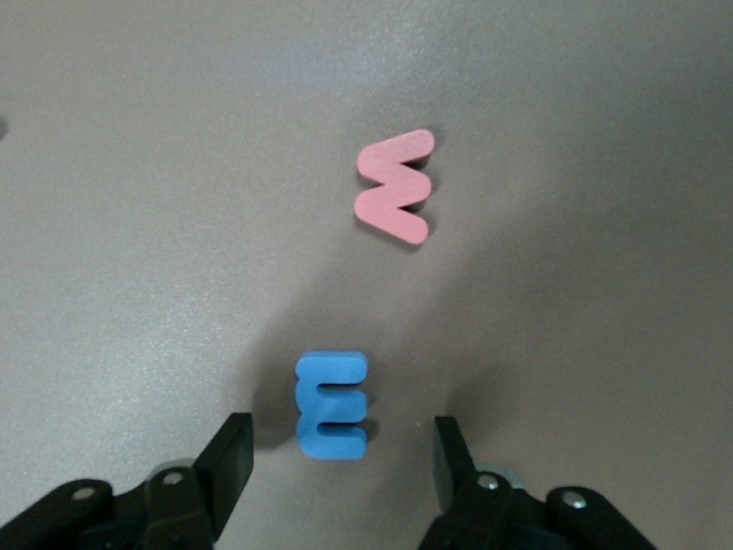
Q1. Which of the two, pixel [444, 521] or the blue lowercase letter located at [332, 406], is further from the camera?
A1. blue lowercase letter located at [332, 406]

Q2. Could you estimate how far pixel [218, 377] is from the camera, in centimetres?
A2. 15.7

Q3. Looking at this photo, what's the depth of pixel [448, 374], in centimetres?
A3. 15.6

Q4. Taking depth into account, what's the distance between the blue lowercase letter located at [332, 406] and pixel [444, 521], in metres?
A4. 0.067

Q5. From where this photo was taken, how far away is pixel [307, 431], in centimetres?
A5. 15.2

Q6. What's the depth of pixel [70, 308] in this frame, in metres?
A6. 0.155

